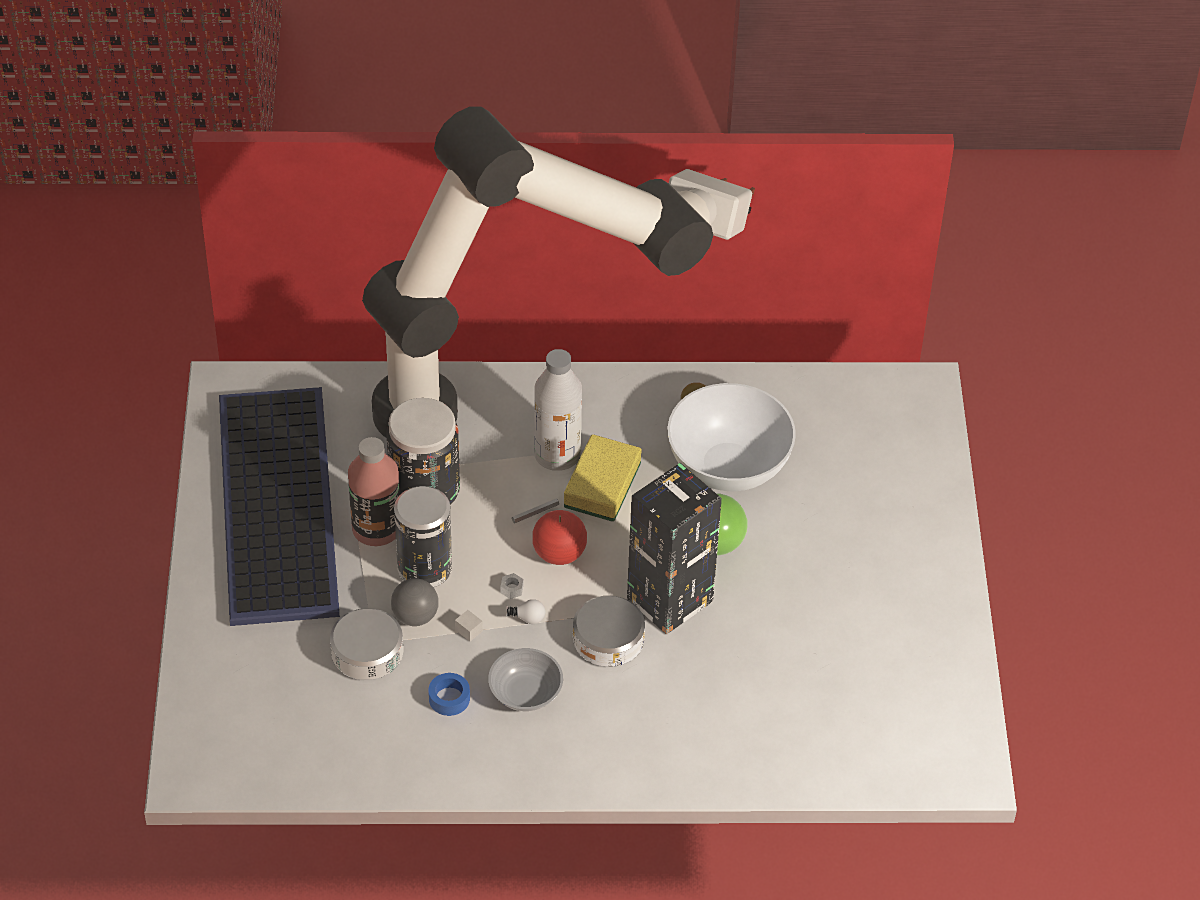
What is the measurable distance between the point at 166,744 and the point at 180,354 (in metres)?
1.541

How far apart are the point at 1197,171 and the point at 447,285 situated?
2.076m

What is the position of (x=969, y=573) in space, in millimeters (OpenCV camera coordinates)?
(448, 150, 3438)

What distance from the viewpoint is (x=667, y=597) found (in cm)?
331.4

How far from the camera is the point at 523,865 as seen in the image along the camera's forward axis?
4078mm

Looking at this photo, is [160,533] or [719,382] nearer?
[719,382]

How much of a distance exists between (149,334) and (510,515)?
4.687 ft

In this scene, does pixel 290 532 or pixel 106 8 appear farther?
pixel 106 8

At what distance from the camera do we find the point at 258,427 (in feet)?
11.637

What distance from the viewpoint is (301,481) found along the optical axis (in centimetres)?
348.8

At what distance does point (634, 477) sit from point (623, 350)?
57.0 cm

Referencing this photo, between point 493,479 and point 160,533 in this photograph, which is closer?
point 493,479

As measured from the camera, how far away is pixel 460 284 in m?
3.954

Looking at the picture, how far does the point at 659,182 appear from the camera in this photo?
3451 millimetres

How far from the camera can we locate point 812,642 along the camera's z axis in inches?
132.55

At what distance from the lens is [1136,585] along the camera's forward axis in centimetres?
442.8

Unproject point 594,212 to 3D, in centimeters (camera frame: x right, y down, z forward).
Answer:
(-0.7, -28.3, 337.4)

